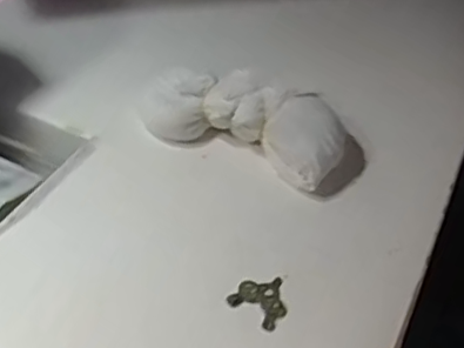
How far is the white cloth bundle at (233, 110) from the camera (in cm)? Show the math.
Opposite edges: (150, 84), (345, 156)
Real size ≈ 15.7 cm
Size in pixels = √((345 − 150)² + (156 − 84)²) = 208 px
Focal length ≈ 720 px
Distance from the camera = focal length × real size ÷ size in pixels = 720 × 15.7 ÷ 208 = 54.3 cm
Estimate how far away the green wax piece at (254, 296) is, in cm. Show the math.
Opposite edges: (226, 304), (285, 304)
Real size ≈ 3.6 cm
Size in pixels = 285 − 226 = 59 px
Distance from the camera = focal length × real size ÷ size in pixels = 720 × 3.6 ÷ 59 = 43.9 cm
